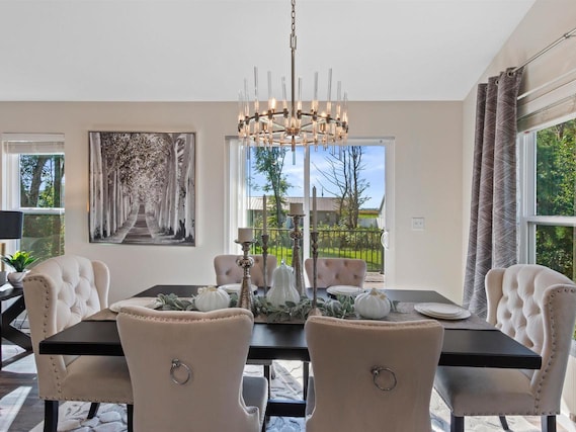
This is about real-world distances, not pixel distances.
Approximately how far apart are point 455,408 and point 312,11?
2394mm

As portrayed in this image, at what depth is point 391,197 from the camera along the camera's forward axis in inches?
132

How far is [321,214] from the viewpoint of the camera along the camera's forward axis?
3.46m

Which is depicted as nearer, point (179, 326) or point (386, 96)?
point (179, 326)

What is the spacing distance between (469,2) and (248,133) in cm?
169

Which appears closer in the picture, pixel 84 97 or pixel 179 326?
pixel 179 326

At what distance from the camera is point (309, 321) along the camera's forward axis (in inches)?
43.2

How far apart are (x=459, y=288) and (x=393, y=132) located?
5.14ft

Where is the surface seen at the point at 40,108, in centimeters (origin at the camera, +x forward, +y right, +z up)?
(347, -237, 103)

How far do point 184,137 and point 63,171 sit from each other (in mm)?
1294

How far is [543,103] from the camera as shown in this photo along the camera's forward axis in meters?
2.17

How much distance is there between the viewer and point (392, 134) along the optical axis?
3.29 m

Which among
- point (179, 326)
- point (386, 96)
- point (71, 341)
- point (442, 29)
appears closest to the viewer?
point (179, 326)

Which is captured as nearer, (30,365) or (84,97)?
(30,365)

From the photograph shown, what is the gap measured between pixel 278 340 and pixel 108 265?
270 cm

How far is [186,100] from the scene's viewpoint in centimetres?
337

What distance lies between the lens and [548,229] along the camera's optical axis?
2.31 metres

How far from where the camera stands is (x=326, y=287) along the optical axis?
95.6 inches

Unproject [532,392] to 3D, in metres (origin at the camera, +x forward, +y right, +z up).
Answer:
(1.48, 1.02, -0.73)

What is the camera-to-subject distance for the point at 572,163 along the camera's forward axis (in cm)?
208

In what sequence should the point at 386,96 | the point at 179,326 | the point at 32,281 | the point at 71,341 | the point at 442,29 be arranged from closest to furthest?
the point at 179,326 → the point at 71,341 → the point at 32,281 → the point at 442,29 → the point at 386,96

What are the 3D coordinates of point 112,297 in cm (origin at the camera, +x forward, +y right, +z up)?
(349, -170, -80)

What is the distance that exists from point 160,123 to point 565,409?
3.67m
